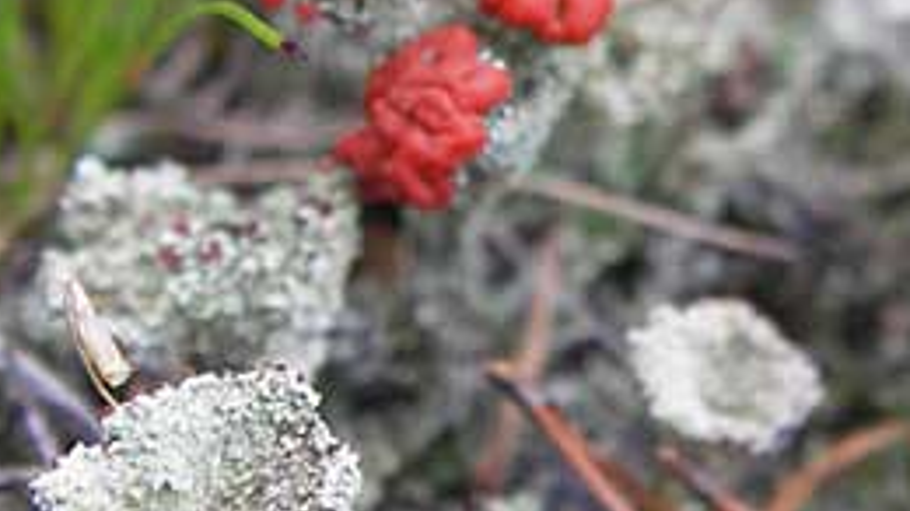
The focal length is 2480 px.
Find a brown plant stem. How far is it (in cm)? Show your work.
Pixel: (656, 218)
Edges: (516, 180), (796, 257)
Size in pixels = √((796 - 516)² + (257 - 180)²) = 290 px
Actual size ≈ 1.4 cm
Distance from the camera = focal length · actual size / size in pixels = 2480 · 1.4 / 290 = 12.0 cm
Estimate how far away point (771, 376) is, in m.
0.104
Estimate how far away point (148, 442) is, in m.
0.085
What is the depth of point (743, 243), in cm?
11.8
